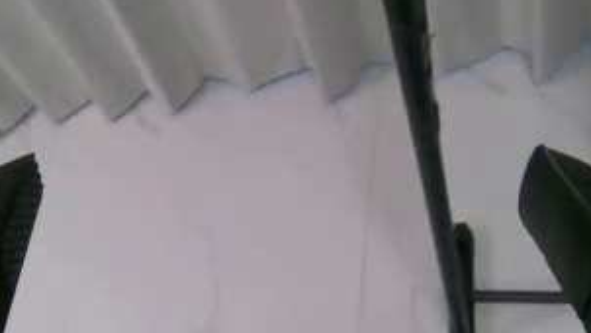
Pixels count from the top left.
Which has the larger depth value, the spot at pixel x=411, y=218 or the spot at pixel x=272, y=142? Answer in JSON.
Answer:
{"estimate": "spot at pixel x=272, y=142"}
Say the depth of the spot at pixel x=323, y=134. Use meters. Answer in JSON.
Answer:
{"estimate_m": 1.39}
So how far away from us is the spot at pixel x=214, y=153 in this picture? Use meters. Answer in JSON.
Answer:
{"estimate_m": 1.44}
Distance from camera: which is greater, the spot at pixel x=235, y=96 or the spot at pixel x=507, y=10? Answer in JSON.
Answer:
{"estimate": "spot at pixel x=235, y=96"}
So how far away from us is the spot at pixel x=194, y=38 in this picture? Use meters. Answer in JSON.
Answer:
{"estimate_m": 1.45}
